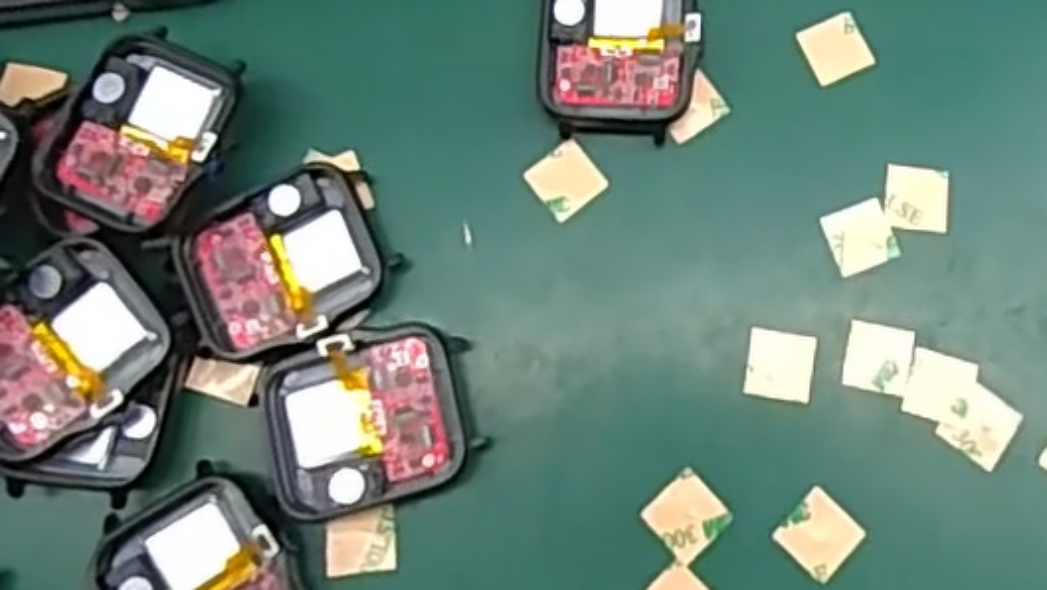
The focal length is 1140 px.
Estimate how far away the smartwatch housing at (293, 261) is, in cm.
26.5
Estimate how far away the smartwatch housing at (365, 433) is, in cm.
25.6
